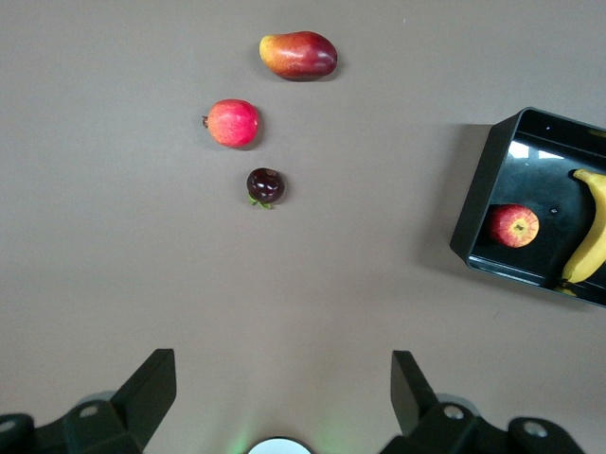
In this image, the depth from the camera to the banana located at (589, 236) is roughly 60.8 cm.
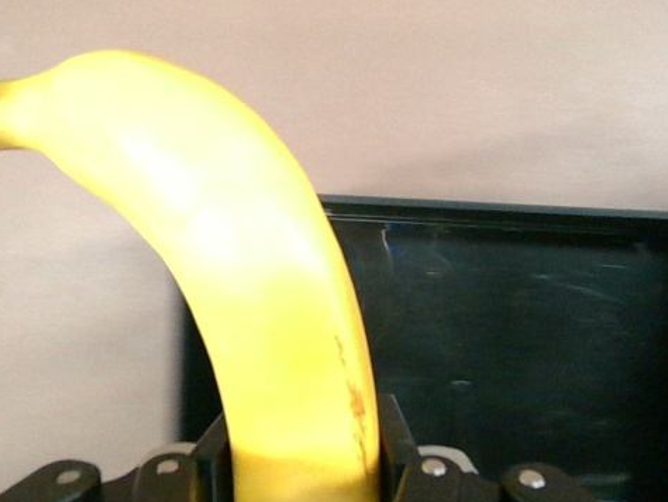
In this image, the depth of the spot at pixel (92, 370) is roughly 40.3 cm.
